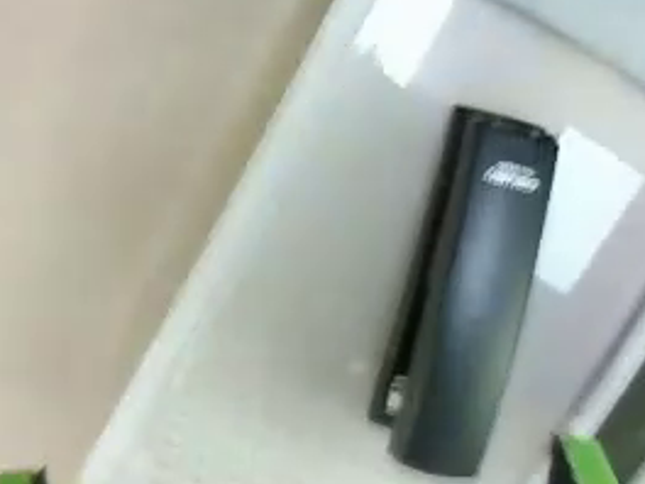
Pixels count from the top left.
- depth of the stapler at <470, 297> (centimeters): 29
- camera depth of the surface at <45, 167> (centimeters): 30
- the surface at <360, 343> camera range (centimeters): 32
- estimated depth of the surface at <328, 323> (centimeters): 32
- spatial distance the surface at <15, 331> to the stapler at <470, 297> (centimeters): 17
- depth to the surface at <353, 184> (centimeters): 31
- range to the surface at <15, 331> (centimeters): 31
